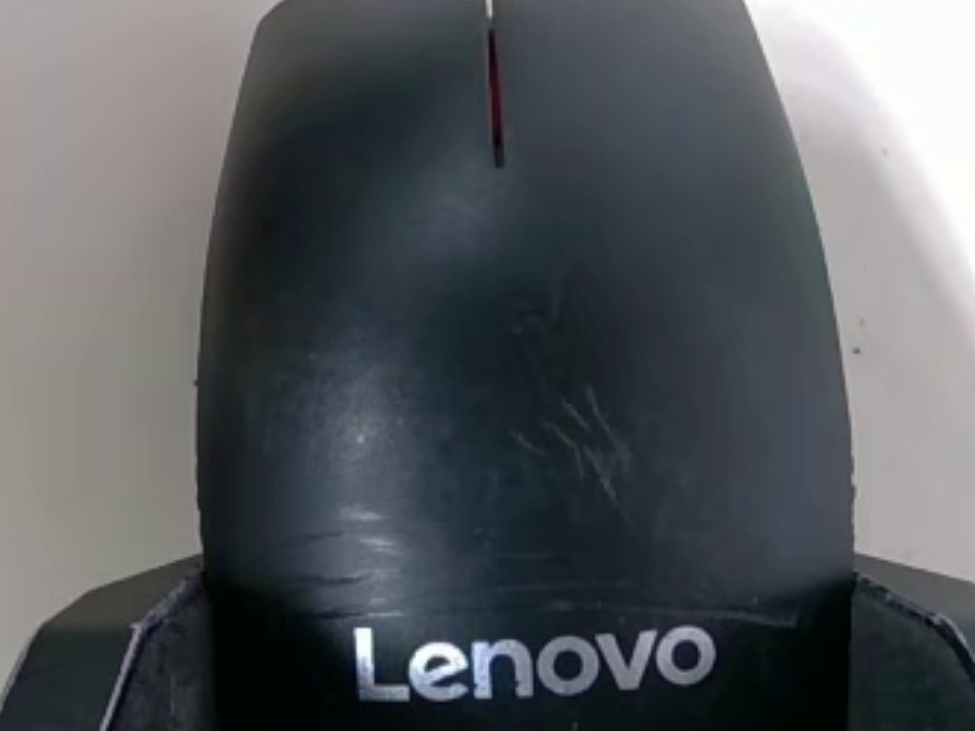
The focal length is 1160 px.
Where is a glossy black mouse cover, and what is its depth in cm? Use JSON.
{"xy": [525, 411], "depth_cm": 8.5}
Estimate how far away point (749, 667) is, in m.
0.08
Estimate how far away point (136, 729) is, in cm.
7.1
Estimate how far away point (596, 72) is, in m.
0.09
